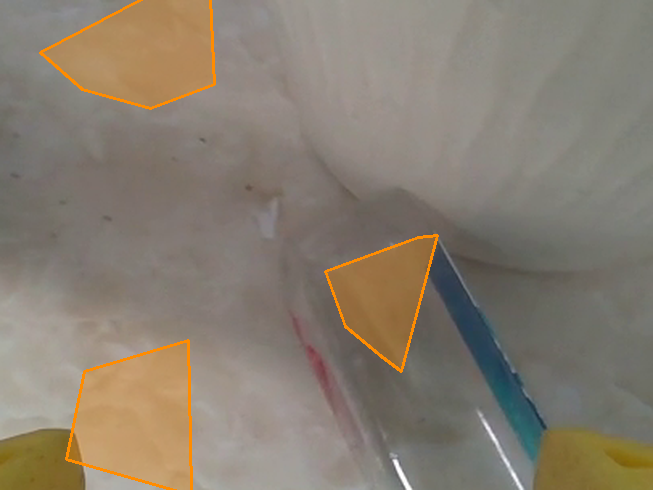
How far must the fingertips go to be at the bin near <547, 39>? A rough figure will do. 87 mm
